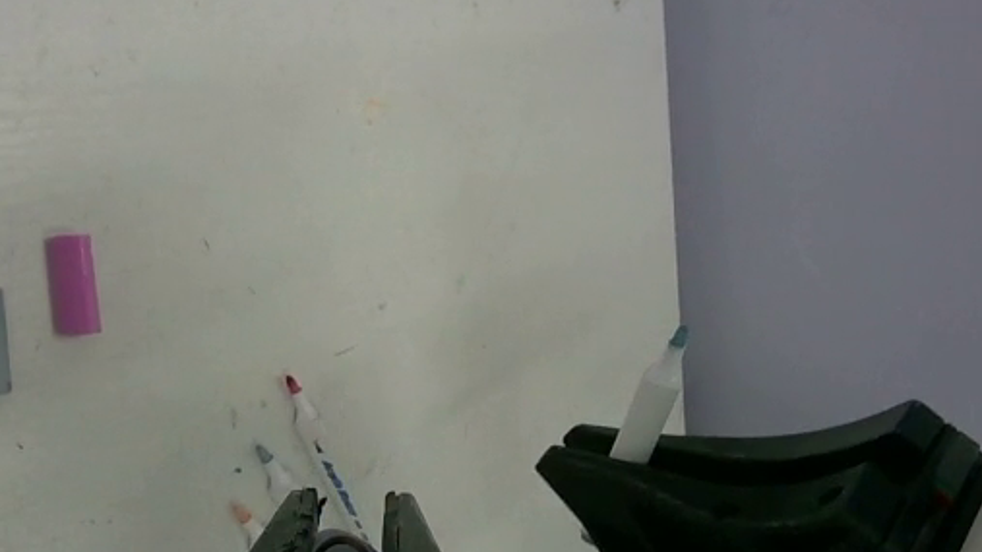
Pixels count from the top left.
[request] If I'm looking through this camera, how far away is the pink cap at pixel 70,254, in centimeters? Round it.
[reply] Around 23 centimeters.
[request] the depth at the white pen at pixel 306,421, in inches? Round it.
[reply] 12 inches or so.
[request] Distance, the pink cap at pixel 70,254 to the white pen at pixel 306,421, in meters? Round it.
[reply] Around 0.12 meters.
